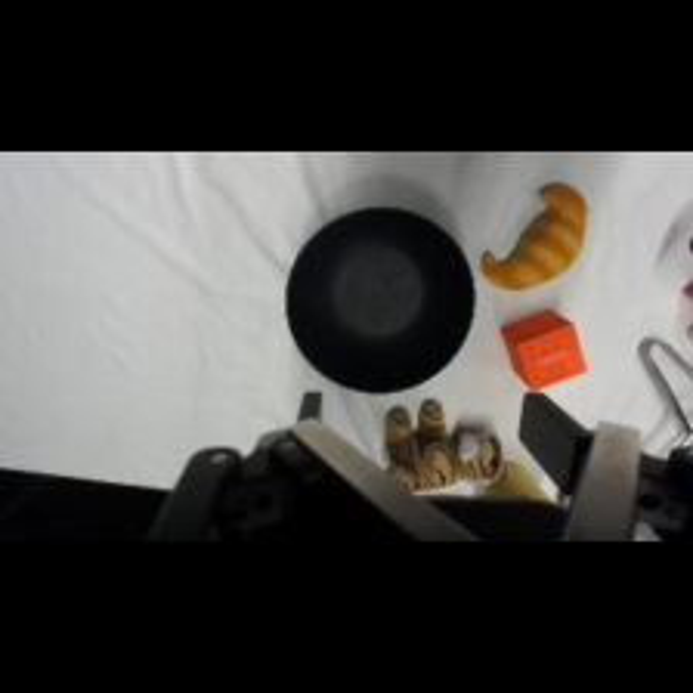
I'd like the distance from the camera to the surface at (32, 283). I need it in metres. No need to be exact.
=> 0.42 metres
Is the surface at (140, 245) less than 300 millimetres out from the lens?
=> no
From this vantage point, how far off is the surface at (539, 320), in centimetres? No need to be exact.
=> 39 centimetres
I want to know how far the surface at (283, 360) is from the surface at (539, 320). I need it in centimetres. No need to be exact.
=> 28 centimetres
